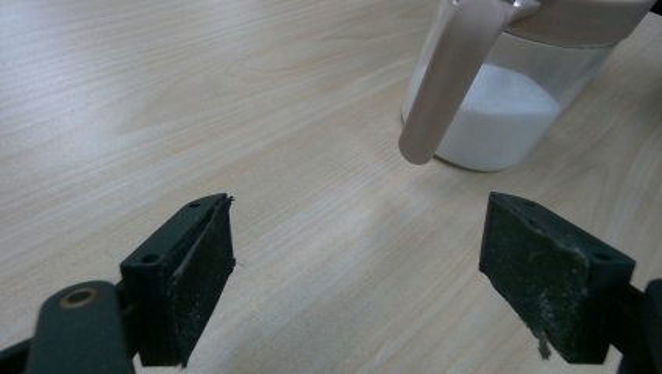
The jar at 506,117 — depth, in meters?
0.160
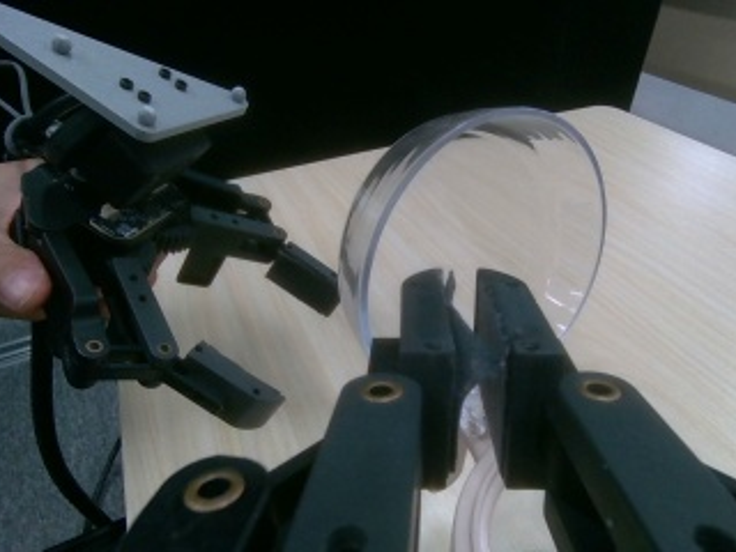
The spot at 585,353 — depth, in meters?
0.292
